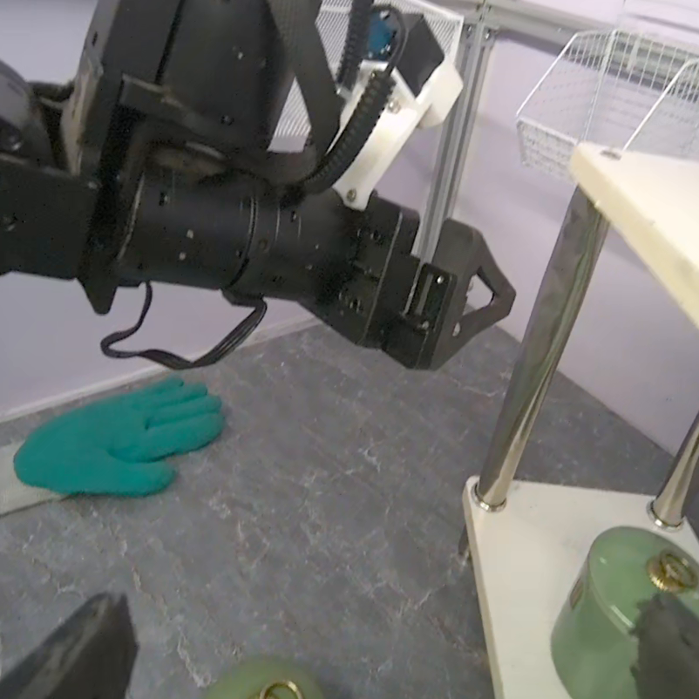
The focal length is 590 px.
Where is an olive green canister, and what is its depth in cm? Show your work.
Position in the image: (594, 633)
Endpoints: (568, 693), (687, 555)
Apparent size = √((687 − 568)² + (693 − 555)²) = 182 px
Real size ≈ 11.3 cm
Distance from the camera = focal length × real size ÷ apparent size = 590 × 11.3 ÷ 182 = 36.6 cm
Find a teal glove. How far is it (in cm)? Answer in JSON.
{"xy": [115, 451], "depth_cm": 53.4}
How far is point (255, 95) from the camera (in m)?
0.195
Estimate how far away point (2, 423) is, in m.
0.556
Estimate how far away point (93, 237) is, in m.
0.194
